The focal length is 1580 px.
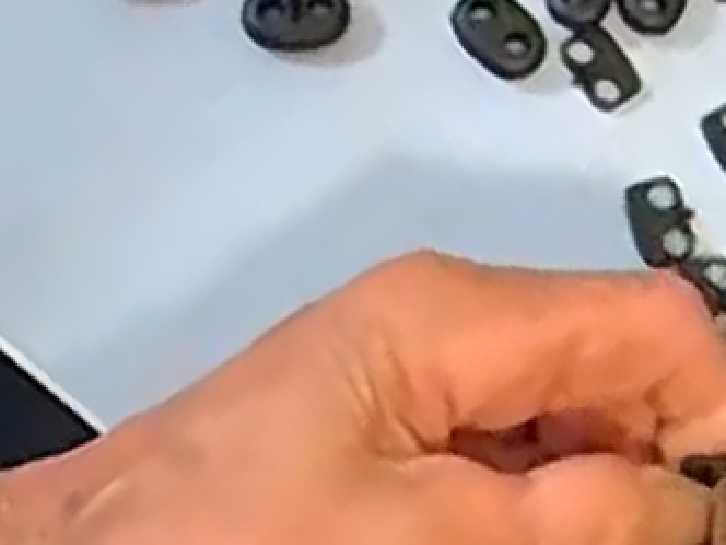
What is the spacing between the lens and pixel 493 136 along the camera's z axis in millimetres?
329

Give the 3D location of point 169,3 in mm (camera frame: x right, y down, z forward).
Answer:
(-41, -57, 337)

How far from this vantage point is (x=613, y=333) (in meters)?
0.259

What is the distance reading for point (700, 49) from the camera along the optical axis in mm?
334

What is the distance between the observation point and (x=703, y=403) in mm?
268

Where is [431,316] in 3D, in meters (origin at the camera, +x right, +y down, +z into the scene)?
(0.011, 0.007, 0.257)

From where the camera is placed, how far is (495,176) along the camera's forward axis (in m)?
0.328

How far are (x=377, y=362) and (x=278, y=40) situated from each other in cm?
10.2

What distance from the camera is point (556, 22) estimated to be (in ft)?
1.096

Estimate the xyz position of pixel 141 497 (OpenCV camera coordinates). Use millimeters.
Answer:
(-35, 35, 257)

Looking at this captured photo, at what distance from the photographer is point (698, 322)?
0.263m

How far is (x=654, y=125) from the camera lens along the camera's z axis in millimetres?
330

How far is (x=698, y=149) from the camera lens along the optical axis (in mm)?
328
